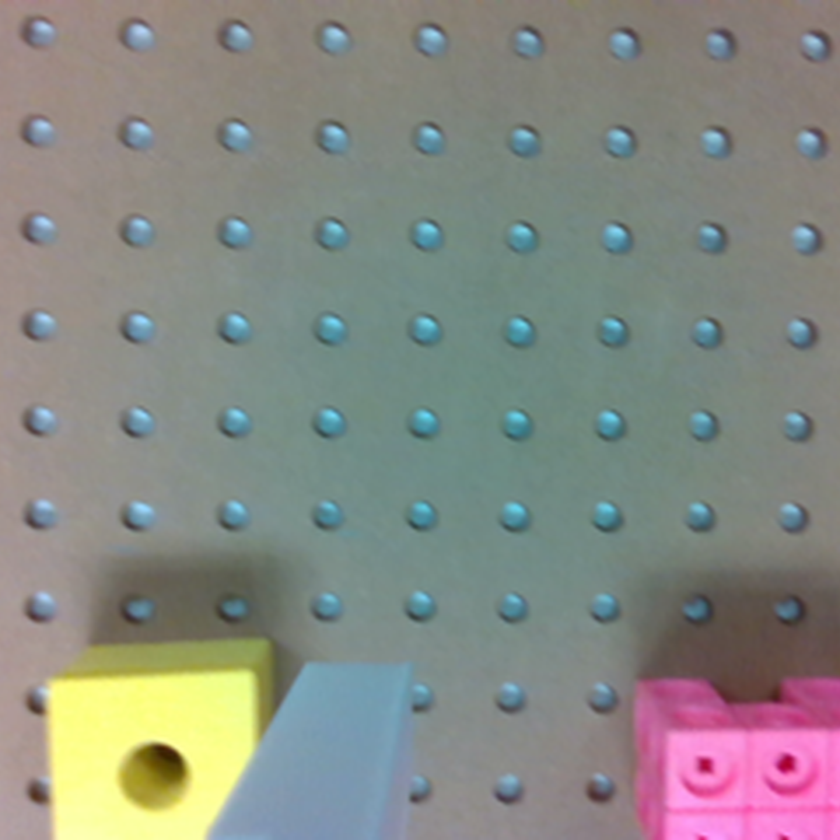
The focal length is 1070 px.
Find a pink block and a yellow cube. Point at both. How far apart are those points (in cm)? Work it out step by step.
Pink block: at (789, 743), depth ~ 25.9 cm
Yellow cube: at (155, 726), depth ~ 26.3 cm
Offset across the image ~ 15.3 cm
Depth offset = 26.3 - 25.9 = 0.4 cm
Total distance = sqrt(offset across the image**2 + depth offset**2) = sqrt(15.3**2 + 0.4**2) = 15.3 cm
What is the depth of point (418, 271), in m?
0.29
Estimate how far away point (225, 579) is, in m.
0.29
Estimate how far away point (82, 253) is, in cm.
28.5
